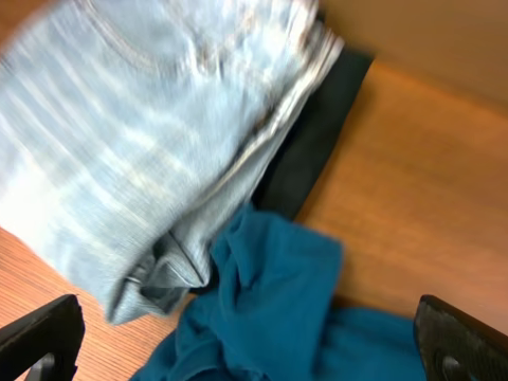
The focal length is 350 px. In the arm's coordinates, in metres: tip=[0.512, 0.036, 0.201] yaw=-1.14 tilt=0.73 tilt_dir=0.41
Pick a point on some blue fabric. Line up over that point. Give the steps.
Blue fabric: at (261, 331)
Where the gripper would land: (244, 297)
Offset right in the picture ≈ 0.012 m
Offset up in the picture ≈ -0.023 m
Picture right, in the arm's axes = (cos(yaw), sin(yaw)) = (cos(-1.14), sin(-1.14)) = (0.418, -0.909)
Picture up, in the arm's axes = (-sin(yaw), cos(yaw)) = (0.909, 0.418)
Move = offset right × picture right + offset up × picture up = 0.012 × (0.418, -0.909) + (-0.023) × (0.909, 0.418) = (-0.016, -0.021) m
Goal = tip + move = (0.512, 0.036) + (-0.016, -0.021) = (0.496, 0.015) m
Length of the move = √((-0.016)² + (-0.021)²) = 0.026 m
Lined up before moving (within 0.02 m)? 0.026 ≥ 0.02, so no
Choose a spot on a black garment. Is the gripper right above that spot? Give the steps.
Black garment: at (296, 165)
Where the gripper would land: (244, 297)
Offset right in the picture ≈ 0.041 m
Offset up in the picture ≈ 0.100 m
Picture right, in the arm's axes = (cos(yaw), sin(yaw)) = (cos(-1.14), sin(-1.14)) = (0.418, -0.909)
Picture up, in the arm's axes = (-sin(yaw), cos(yaw)) = (0.909, 0.418)
Move = offset right × picture right + offset up × picture up = 0.041 × (0.418, -0.909) + 0.100 × (0.909, 0.418) = (0.108, 0.005) m
Goal = tip + move = (0.512, 0.036) + (0.108, 0.005) = (0.620, 0.041) m
Length of the move = √(0.108² + 0.005²) = 0.108 m
Lined up (within 0.02 m)? 0.108 ≥ 0.02, so no
